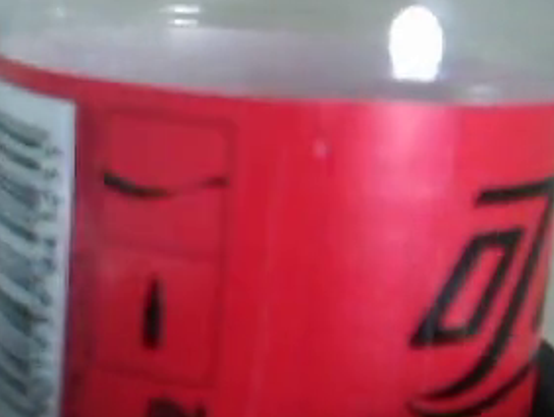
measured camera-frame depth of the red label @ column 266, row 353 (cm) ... 8.3
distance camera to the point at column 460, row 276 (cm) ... 8.7
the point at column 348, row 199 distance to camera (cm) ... 8.1
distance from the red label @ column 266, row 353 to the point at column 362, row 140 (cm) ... 2.0
